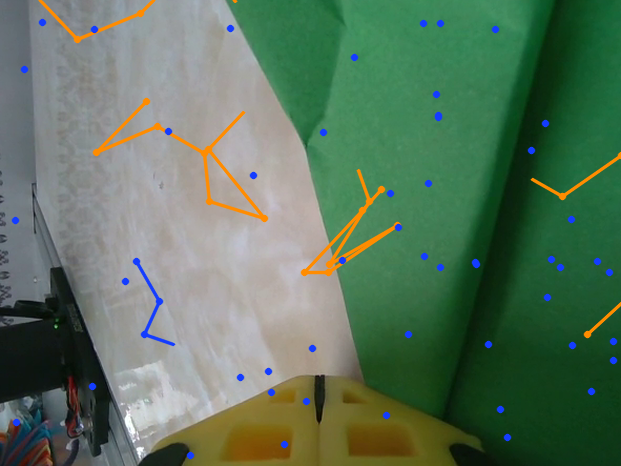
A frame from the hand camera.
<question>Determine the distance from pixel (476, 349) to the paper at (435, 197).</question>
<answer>I get 2.5 centimeters.</answer>
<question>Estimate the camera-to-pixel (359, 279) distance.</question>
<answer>About 7.7 centimeters from the camera.</answer>
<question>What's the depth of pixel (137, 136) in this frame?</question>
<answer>The depth is 20.3 centimeters.</answer>
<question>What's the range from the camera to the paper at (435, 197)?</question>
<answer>It's 6.4 centimeters away.</answer>
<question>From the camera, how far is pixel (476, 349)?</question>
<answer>6.5 centimeters, roughly.</answer>
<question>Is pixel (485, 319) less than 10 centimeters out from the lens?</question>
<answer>Yes</answer>
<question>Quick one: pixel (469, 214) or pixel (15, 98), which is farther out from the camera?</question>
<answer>My answer is pixel (15, 98).</answer>
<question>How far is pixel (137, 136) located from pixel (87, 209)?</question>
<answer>Roughly 13.5 centimeters.</answer>
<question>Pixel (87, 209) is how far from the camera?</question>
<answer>Somewhere near 30.7 centimeters.</answer>
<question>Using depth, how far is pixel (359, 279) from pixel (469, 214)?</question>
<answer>My estimate is 2.5 centimeters.</answer>
